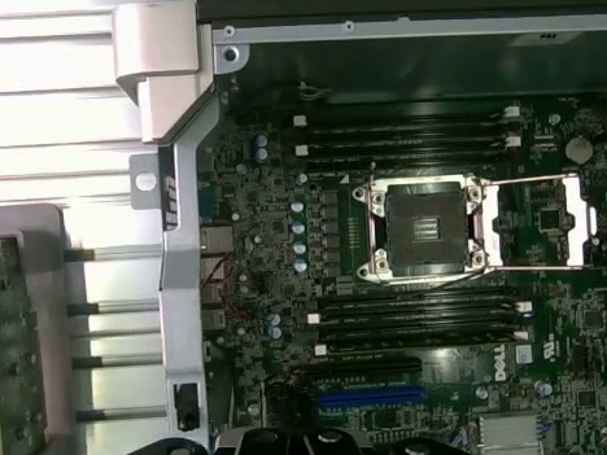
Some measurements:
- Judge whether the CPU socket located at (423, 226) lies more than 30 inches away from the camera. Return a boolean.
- false
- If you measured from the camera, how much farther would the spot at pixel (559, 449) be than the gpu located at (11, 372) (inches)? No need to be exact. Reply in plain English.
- Around 3 inches, I think.
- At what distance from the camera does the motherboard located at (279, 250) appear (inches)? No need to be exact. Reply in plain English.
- 14 inches.
